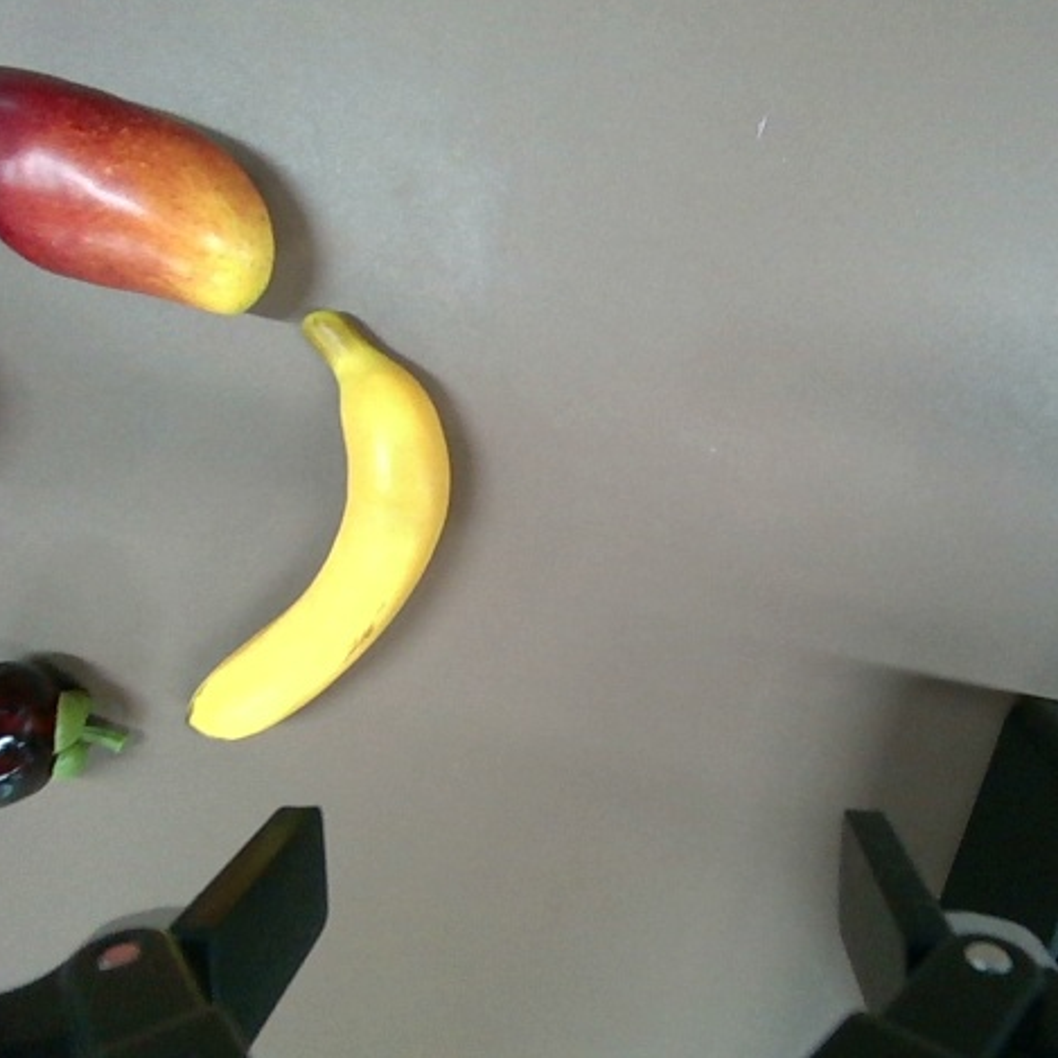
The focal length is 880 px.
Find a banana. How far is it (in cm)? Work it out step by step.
Location: (344, 542)
Opposite edges: (287, 716), (393, 359)
Apparent size = √((393 − 287)² + (716 − 359)²) = 372 px
True size ≈ 15.6 cm
Depth = focal length × true size ÷ apparent size = 880 × 15.6 ÷ 372 = 36.9 cm
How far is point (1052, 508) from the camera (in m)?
0.359
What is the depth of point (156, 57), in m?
0.331
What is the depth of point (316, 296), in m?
0.353
